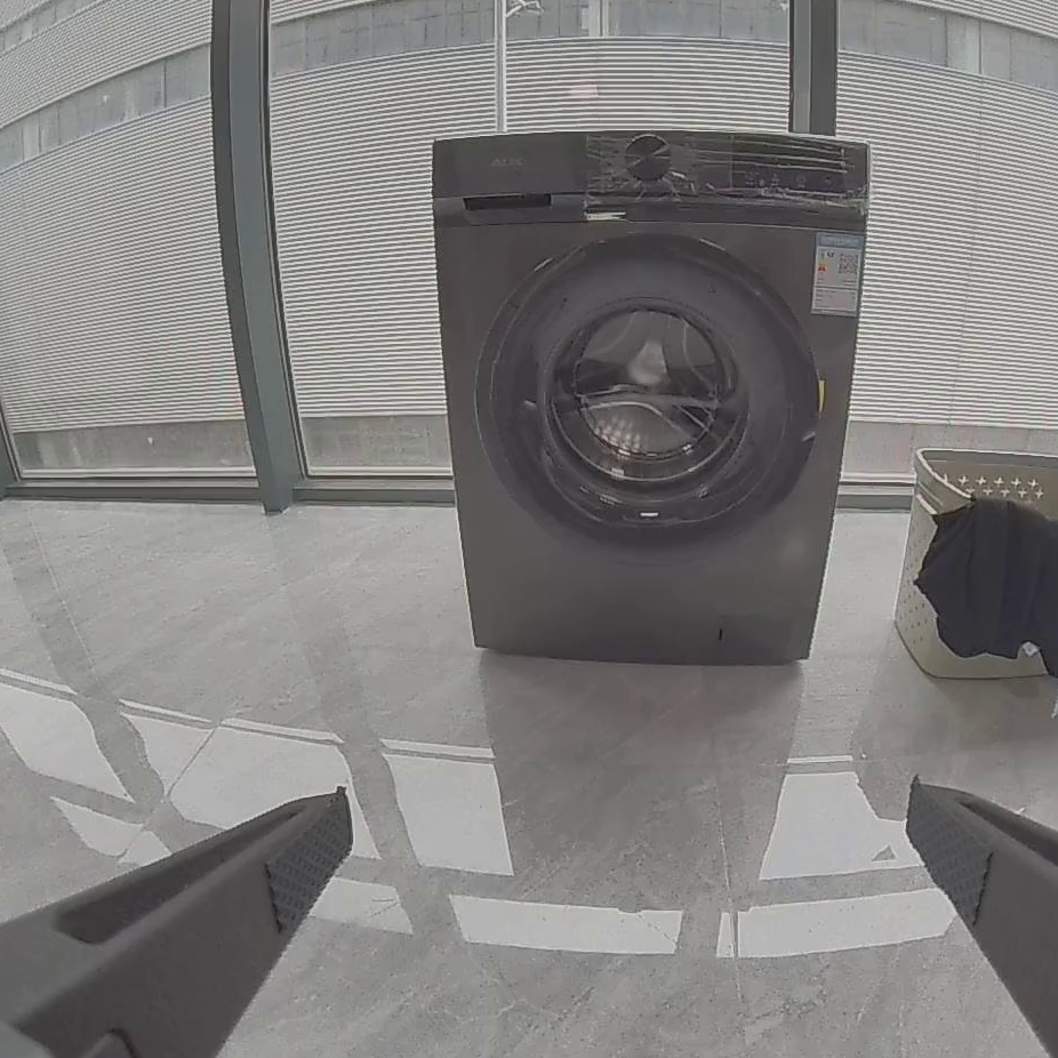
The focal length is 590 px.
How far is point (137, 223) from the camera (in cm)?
142.4
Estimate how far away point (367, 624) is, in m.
1.127
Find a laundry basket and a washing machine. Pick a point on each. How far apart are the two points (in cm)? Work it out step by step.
Laundry basket: at (1040, 480), depth ≈ 102.0 cm
Washing machine: at (651, 297), depth ≈ 77.6 cm
Difference across the image ≈ 82.4 cm
Depth difference = 102.0 - 77.6 = 24.4 cm
Distance = √(difference across the image² + depth difference²) = √(82.4² + 24.4²) = 85.9 cm
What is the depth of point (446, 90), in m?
1.303
